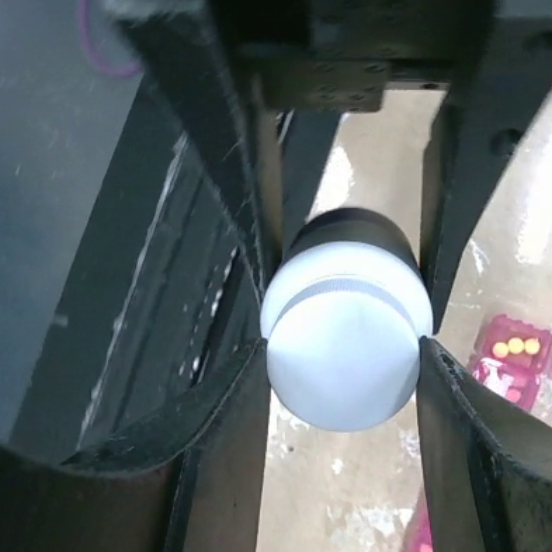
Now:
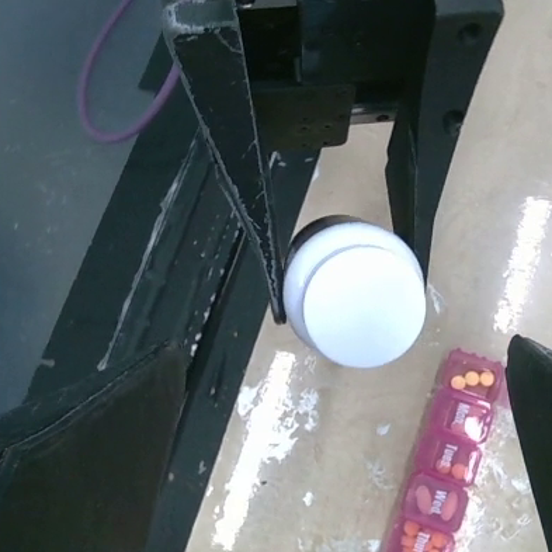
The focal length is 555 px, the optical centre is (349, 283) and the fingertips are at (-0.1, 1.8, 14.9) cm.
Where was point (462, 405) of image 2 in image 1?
[504, 375]
